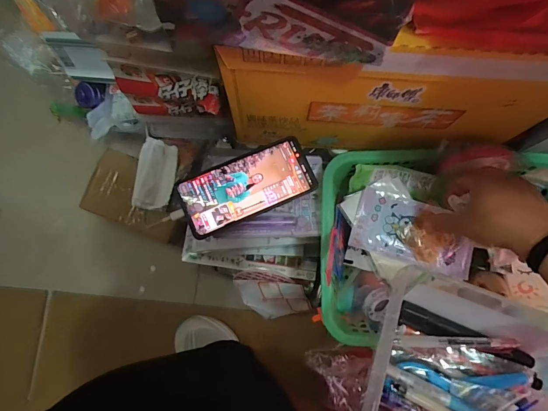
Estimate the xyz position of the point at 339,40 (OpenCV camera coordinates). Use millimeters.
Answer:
(45, -113, 237)

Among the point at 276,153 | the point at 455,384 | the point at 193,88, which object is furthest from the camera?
the point at 276,153

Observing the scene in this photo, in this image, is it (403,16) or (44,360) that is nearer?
(403,16)

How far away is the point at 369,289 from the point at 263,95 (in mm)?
269

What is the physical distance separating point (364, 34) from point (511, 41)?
12.5 centimetres

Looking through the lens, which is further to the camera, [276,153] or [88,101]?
[88,101]

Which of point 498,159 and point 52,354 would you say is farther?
point 52,354

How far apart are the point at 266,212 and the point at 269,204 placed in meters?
0.02

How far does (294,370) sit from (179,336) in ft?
0.75

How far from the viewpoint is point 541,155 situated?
425 mm

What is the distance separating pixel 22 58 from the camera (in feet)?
1.96

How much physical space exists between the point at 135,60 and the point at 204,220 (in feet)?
0.61

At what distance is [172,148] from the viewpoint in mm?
465

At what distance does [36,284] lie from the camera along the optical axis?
3.092ft

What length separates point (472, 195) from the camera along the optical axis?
0.35 meters

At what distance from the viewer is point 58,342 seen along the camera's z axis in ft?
2.10

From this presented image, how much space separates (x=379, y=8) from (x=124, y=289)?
0.62 meters

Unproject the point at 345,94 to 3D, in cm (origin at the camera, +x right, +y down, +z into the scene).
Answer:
(7.1, -11.0, 34.4)

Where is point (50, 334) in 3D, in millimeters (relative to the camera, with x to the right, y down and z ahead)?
(-407, 234, 630)

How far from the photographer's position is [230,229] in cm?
42.3

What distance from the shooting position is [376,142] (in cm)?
44.5

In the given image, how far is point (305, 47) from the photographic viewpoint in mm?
253

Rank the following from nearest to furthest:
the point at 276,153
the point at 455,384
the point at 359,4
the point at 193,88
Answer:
1. the point at 359,4
2. the point at 455,384
3. the point at 193,88
4. the point at 276,153
